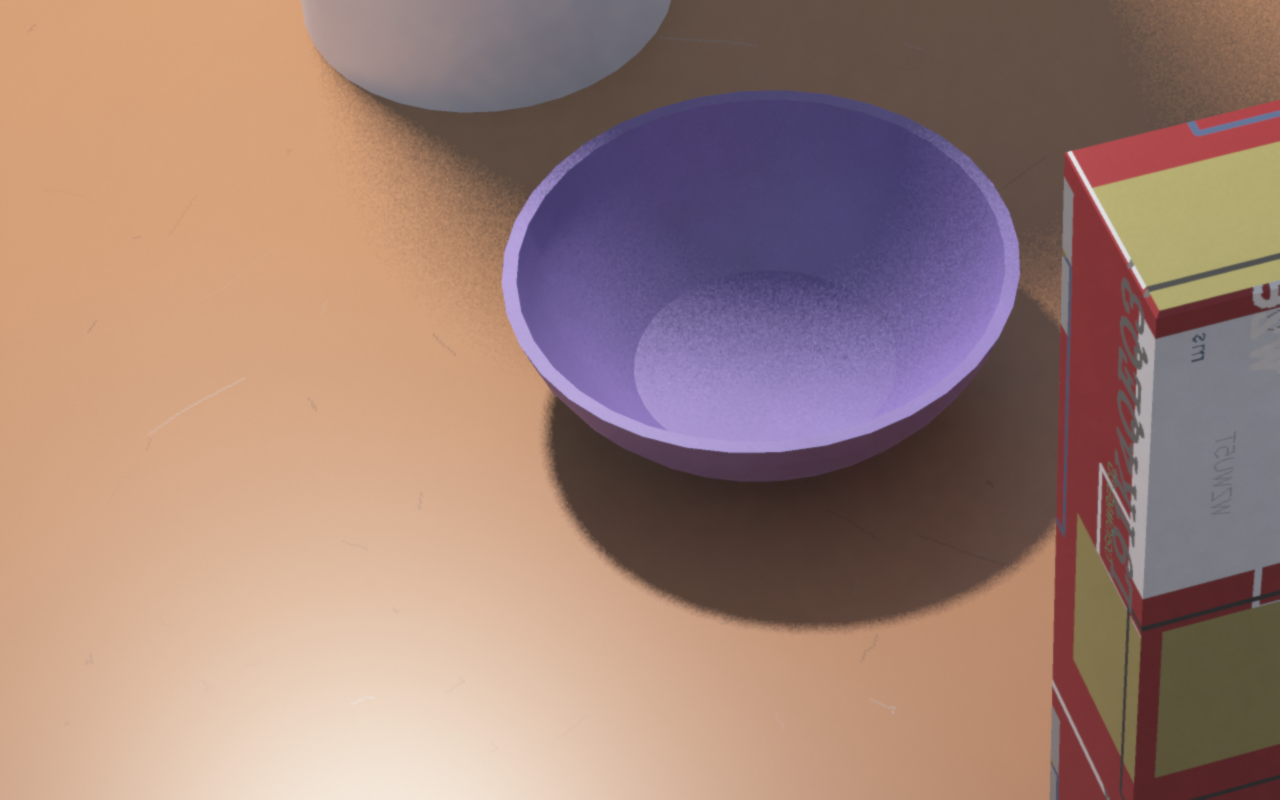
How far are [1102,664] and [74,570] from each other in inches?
9.63

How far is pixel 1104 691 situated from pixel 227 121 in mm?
315

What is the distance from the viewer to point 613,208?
84.1cm

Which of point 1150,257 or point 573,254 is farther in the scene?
point 573,254

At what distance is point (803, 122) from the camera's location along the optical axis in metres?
0.844

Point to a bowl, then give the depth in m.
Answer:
(761, 282), 0.846 m

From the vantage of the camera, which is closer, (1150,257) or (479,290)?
(1150,257)

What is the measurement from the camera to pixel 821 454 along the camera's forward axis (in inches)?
30.52

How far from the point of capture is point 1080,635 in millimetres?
666

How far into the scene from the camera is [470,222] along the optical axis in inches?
34.27

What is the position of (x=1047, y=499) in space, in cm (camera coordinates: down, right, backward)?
(2.0, 8.3, -80.3)

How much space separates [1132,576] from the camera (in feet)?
2.048

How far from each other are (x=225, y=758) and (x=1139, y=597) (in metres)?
0.220

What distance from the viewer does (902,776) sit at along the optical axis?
2.480ft

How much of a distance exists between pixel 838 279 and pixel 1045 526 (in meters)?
0.080

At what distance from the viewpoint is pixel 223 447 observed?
2.715 ft

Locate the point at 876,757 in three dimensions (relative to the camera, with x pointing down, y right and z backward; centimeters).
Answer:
(6.9, 4.6, -76.0)

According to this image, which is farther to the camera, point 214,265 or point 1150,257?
point 214,265
